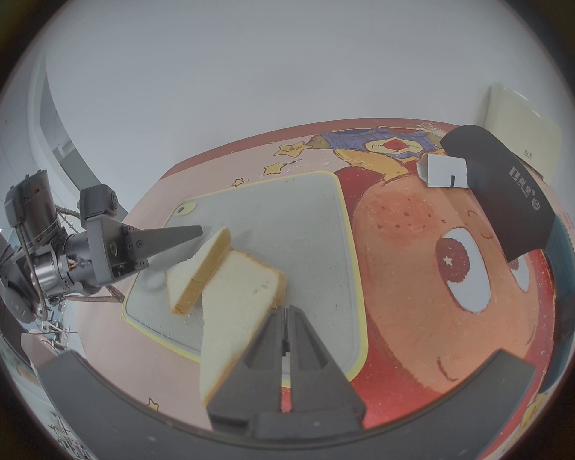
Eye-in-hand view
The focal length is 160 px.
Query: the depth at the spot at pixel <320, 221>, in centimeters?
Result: Looks like 13.6 cm.
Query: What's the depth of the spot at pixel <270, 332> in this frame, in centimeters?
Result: Looks like 6.7 cm.
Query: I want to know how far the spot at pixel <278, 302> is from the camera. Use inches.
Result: 3.5 in from the camera.
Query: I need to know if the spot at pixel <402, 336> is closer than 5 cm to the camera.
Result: No
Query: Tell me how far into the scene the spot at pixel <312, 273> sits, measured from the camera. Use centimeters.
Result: 10.7 cm, roughly.
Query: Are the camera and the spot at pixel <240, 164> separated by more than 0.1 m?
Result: Yes
